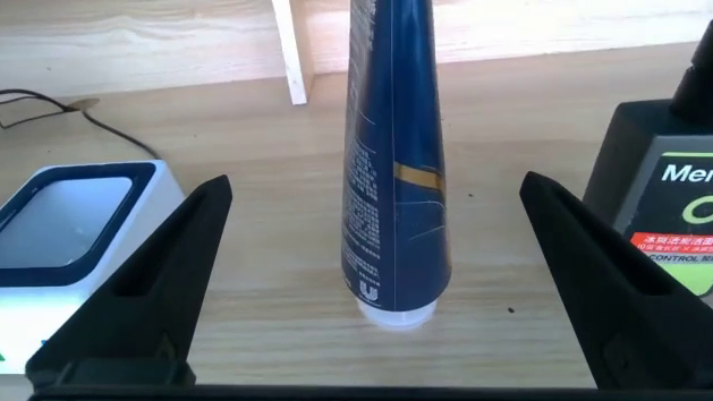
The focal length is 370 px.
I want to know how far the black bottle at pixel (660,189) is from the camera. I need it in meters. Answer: 0.157 m
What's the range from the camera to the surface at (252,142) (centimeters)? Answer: 36.7 cm
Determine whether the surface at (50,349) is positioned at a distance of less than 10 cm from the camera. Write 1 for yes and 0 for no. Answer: 1
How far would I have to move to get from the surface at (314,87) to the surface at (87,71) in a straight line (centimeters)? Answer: 32.5 cm
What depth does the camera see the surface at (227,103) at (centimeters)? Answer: 44.5 cm
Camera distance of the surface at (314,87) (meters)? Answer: 0.458 m
